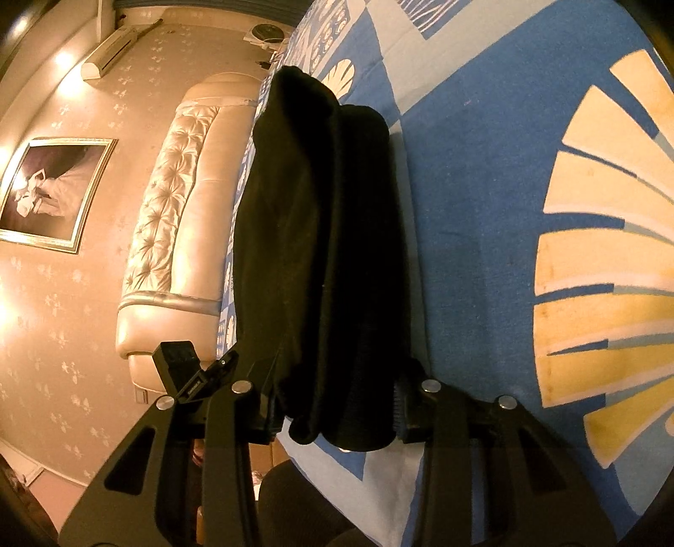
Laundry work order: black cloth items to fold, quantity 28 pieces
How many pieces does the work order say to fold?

The work order says to fold 28 pieces.

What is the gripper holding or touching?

A folded black cloth

depth from camera for the point at pixel column 319, row 261

about 8.8 cm

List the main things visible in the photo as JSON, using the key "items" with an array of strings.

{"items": ["black gripper", "folded black cloth", "blue patterned fabric", "cream tufted furniture", "framed picture", "patterned wallpaper", "white wall-mounted unit"]}

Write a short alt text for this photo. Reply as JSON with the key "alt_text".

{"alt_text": "A black gripper at a folded black cloth on a blue patterned fabric surface, with a cream tufted piece of furniture and a framed picture behind"}

